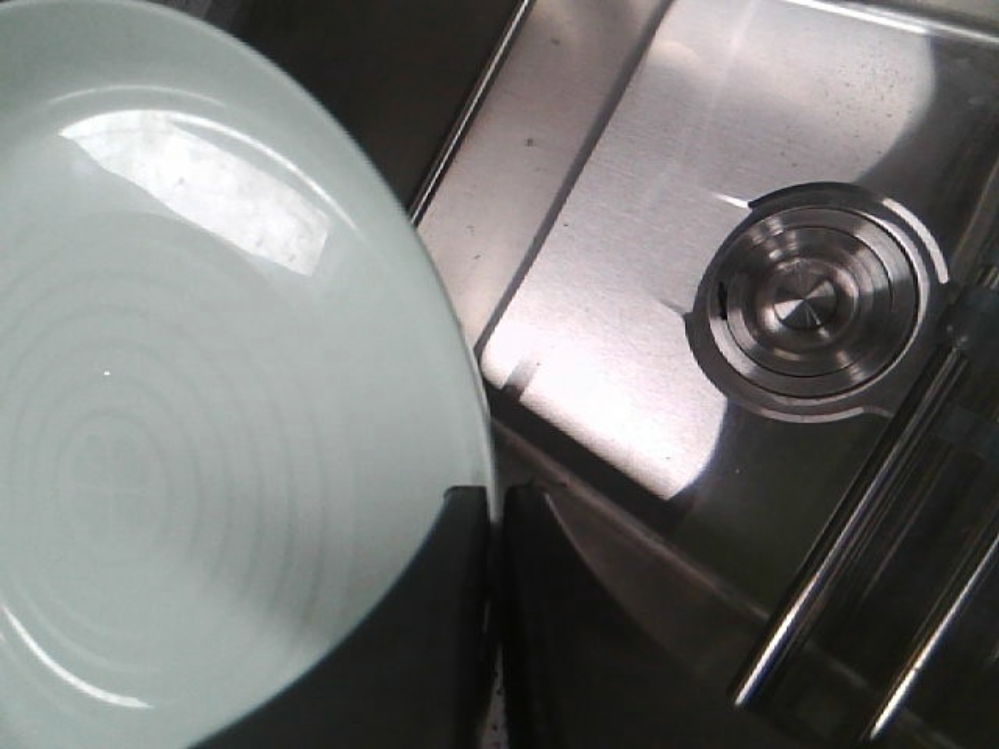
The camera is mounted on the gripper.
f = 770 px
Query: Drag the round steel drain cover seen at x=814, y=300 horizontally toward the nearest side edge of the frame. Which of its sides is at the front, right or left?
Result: right
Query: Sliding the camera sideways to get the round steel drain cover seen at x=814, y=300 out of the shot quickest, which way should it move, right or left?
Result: left
